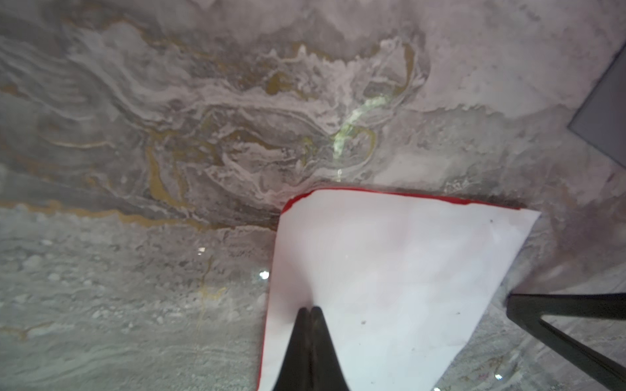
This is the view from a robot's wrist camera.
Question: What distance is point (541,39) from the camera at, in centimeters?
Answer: ~8.1 centimeters.

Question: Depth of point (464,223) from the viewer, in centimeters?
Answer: ~10.7 centimeters.

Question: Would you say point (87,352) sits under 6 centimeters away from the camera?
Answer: No.

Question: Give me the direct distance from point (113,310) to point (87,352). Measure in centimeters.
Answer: ~2.4 centimeters.

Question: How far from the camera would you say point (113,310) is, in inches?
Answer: ~3.4 inches.

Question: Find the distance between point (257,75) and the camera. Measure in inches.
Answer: ~2.6 inches.

